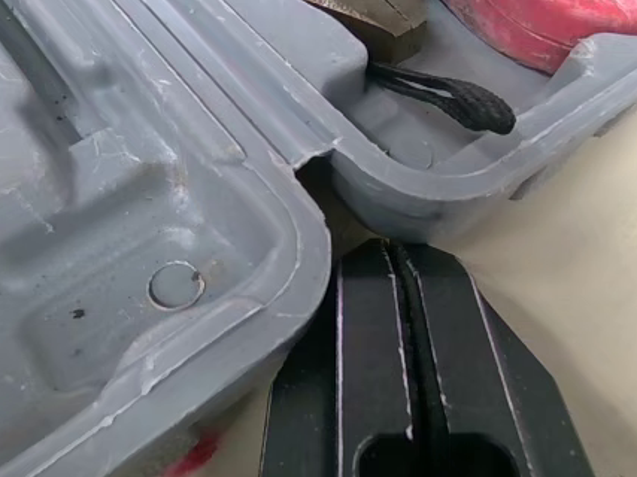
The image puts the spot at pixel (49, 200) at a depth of 87 millimetres.
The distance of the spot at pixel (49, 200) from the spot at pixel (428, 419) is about 62 millimetres.
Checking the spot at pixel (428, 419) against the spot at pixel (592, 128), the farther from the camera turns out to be the spot at pixel (592, 128).
